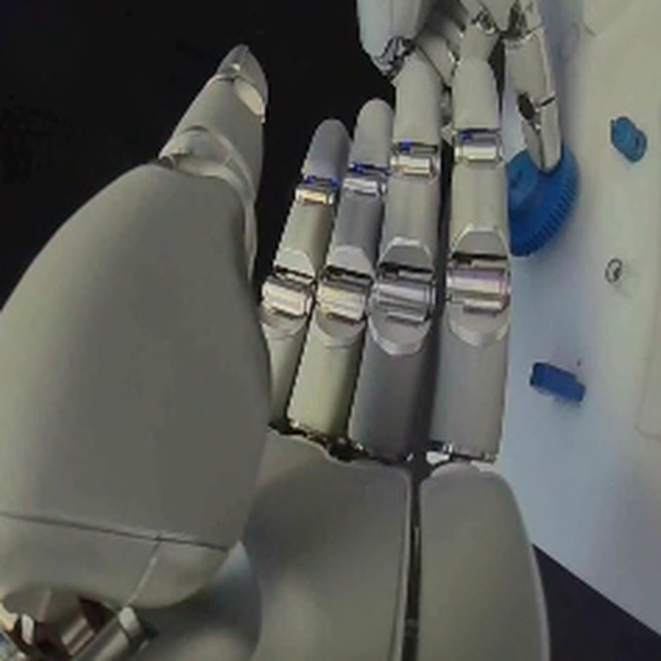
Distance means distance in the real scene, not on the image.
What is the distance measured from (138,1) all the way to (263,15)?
24.2 cm

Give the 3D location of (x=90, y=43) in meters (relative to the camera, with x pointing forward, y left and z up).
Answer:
(0.485, 0.415, 0.404)

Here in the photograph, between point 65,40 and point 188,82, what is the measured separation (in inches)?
10.59

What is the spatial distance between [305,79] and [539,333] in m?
0.502

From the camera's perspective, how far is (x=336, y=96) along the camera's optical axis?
1.873 ft

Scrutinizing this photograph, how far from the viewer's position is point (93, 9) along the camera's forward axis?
1.583 feet

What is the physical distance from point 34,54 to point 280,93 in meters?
0.485

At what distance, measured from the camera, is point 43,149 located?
0.476m

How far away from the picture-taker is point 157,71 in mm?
514

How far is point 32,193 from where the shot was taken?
0.476 meters

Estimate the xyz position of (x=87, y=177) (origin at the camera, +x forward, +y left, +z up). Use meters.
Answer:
(0.498, 0.389, 0.189)

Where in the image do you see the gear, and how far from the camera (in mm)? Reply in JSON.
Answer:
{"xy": [539, 204], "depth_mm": 213}

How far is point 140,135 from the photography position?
0.513m

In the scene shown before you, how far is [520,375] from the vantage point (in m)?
0.227

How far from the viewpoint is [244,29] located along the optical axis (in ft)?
1.771
